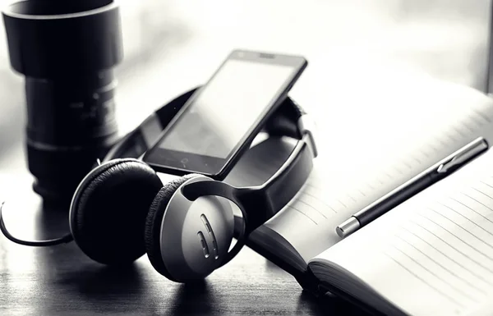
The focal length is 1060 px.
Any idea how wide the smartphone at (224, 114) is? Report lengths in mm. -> about 58 millimeters
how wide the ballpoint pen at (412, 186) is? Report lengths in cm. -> about 1.1 centimeters
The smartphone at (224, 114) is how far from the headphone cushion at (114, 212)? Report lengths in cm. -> about 14.8 centimeters
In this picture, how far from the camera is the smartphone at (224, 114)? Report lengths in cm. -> about 83.6 centimeters
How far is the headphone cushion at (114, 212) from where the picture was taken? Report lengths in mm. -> about 730 millimeters
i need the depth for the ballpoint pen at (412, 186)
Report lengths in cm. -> about 77.4 centimeters
